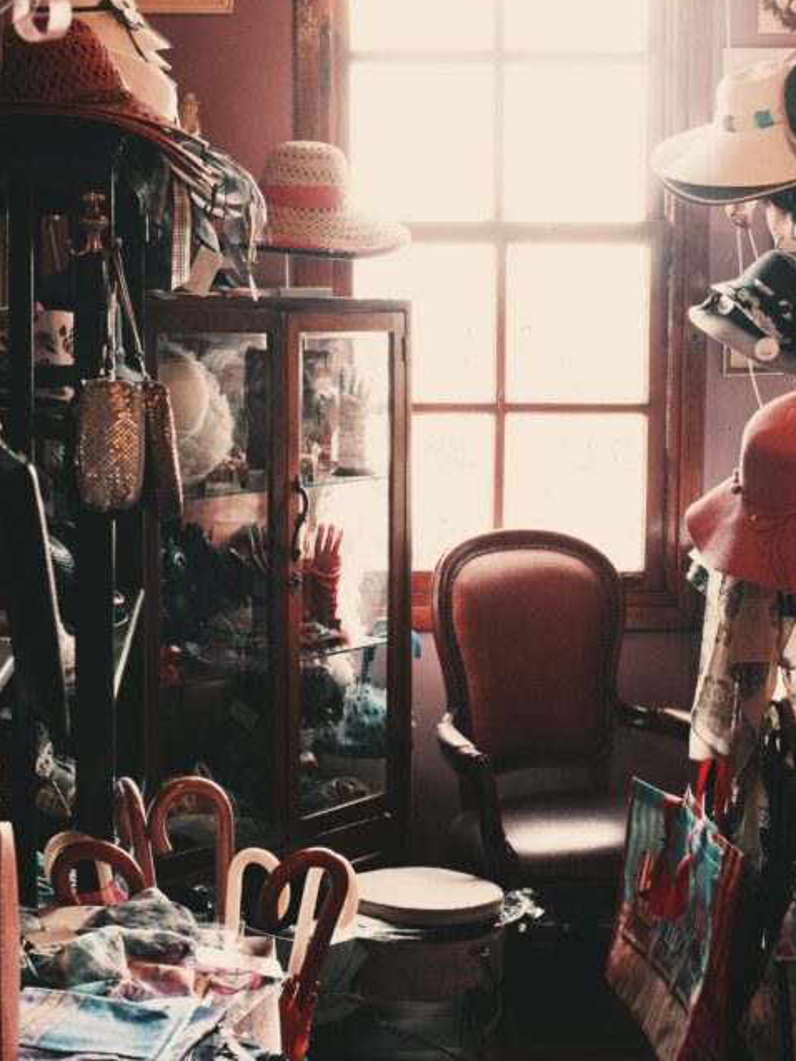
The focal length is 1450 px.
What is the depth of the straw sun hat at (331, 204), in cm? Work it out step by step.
Edges: (261, 240), (409, 240)
Physical span ≈ 34.6 cm
Span in the image = 409 - 261 = 148 px
Distance = focal length · physical span / span in the image = 1450 · 34.6 / 148 = 339.0 cm
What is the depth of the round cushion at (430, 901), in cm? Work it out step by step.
Edges: (357, 896), (504, 896)
Physical span ≈ 31.7 cm
Span in the image = 504 - 357 = 147 px
Distance = focal length · physical span / span in the image = 1450 · 31.7 / 147 = 312.7 cm
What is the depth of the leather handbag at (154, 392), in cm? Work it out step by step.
Edges: (120, 251), (164, 521)
Physical span ≈ 40.7 cm
Span in the image = √((164 - 120)² + (521 - 251)²) = 274 px
Distance = focal length · physical span / span in the image = 1450 · 40.7 / 274 = 215.4 cm
